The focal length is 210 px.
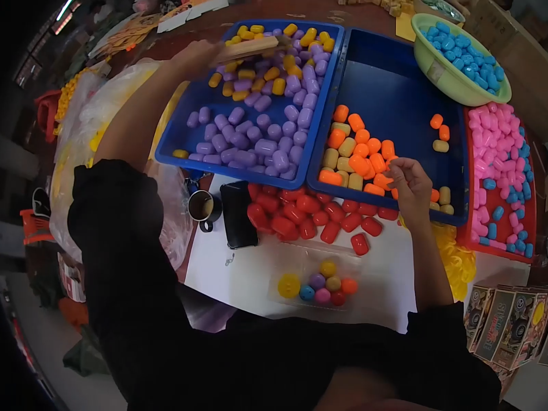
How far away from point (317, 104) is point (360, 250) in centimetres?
32.8

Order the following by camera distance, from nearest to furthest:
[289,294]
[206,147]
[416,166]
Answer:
[416,166], [289,294], [206,147]

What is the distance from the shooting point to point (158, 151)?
46.7 cm

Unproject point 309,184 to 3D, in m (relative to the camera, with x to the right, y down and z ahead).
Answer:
(0.065, -0.039, 0.382)

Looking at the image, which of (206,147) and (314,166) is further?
(206,147)

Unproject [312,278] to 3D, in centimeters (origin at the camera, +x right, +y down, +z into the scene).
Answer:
(7.0, 14.2, 38.5)

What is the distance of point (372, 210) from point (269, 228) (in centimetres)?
22.0

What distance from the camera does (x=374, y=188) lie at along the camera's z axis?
0.408 m

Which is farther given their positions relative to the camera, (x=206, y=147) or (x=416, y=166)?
(x=206, y=147)

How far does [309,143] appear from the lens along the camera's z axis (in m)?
0.399

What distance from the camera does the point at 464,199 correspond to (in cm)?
32.0

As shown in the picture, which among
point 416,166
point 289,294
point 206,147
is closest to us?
point 416,166

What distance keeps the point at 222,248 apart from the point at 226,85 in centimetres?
43.6

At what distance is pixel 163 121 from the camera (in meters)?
0.456

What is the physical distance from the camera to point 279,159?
0.412 metres

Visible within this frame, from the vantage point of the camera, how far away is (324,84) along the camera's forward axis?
1.394 feet

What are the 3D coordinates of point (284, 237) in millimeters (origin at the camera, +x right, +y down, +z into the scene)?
(19, 64, 415)

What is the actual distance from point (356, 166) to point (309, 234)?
170mm

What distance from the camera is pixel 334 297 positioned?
370 millimetres

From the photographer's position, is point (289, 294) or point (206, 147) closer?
point (289, 294)

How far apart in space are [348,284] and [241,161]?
1.082 ft

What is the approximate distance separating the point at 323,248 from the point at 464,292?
402 millimetres

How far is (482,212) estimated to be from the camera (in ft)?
1.128
